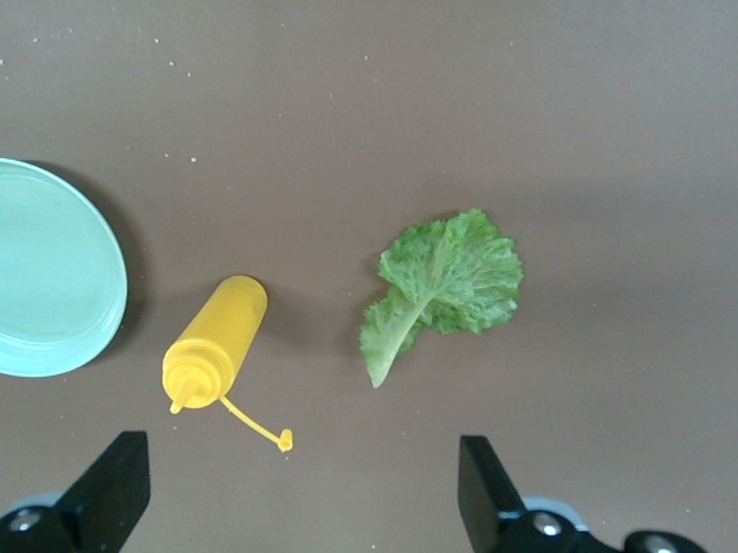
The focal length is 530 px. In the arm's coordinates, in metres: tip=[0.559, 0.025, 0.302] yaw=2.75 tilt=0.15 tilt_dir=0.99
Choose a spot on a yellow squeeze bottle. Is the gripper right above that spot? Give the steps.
Yellow squeeze bottle: pixel (205, 361)
Spot straight below the gripper: (337, 230)
Gap right in the image: about -0.079 m
Gap up in the image: about -0.049 m
Image right, in the arm's axes = (cos(yaw), sin(yaw)) = (cos(2.75), sin(2.75)) = (-0.924, 0.382)
Image up, in the arm's axes = (-sin(yaw), cos(yaw)) = (-0.382, -0.924)
Move = gap right * image right + gap up * image up = -0.079 * (-0.924, 0.382) + (-0.049) * (-0.382, -0.924) = (0.092, 0.015) m
New position = tip + move = (0.559, 0.025) + (0.092, 0.015) = (0.651, 0.040) m
Length of the move = sqrt(0.092^2 + 0.015^2) = 0.093 m
Lined up (within 0.02 m)? 0.093 >= 0.02, so no
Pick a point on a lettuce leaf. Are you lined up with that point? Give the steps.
Lettuce leaf: pixel (451, 272)
Spot straight below the gripper: (337, 230)
Gap right in the image: about 0.096 m
Gap up in the image: about -0.033 m
Image right, in the arm's axes = (cos(yaw), sin(yaw)) = (cos(2.75), sin(2.75)) = (-0.924, 0.382)
Image up, in the arm's axes = (-sin(yaw), cos(yaw)) = (-0.382, -0.924)
Move = gap right * image right + gap up * image up = 0.096 * (-0.924, 0.382) + (-0.033) * (-0.382, -0.924) = (-0.076, 0.067) m
New position = tip + move = (0.559, 0.025) + (-0.076, 0.067) = (0.483, 0.092) m
Length of the move = sqrt((-0.076)^2 + 0.067^2) = 0.101 m
Lined up (within 0.02 m)? 0.101 >= 0.02, so no
